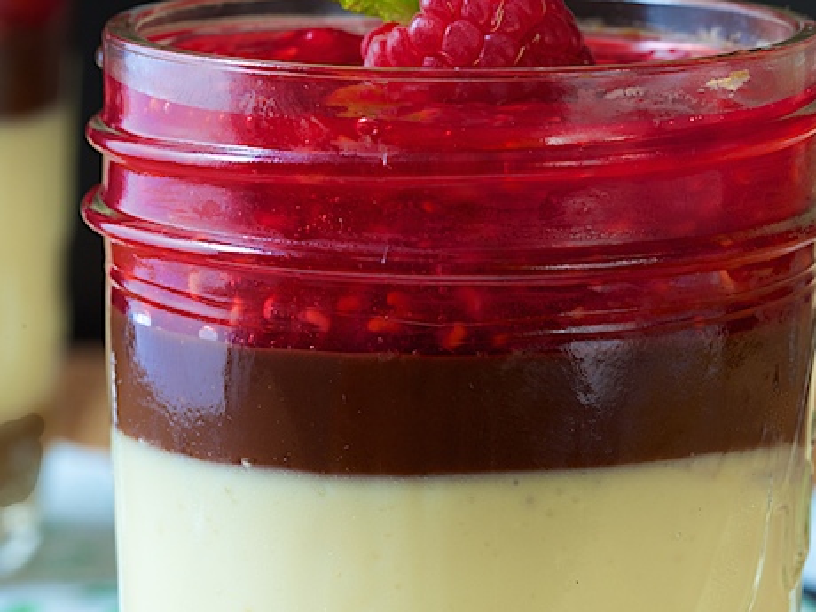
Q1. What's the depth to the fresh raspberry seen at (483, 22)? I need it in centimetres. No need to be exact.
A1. Around 30 centimetres.

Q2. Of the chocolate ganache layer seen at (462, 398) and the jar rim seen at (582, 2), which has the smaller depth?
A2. The chocolate ganache layer.

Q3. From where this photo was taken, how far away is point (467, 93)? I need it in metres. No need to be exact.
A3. Around 0.29 metres.

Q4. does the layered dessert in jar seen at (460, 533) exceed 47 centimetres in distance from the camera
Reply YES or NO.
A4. NO.

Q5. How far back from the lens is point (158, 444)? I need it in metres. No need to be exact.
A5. Around 0.31 metres.

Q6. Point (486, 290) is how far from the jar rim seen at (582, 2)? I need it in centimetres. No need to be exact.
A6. Around 6 centimetres.

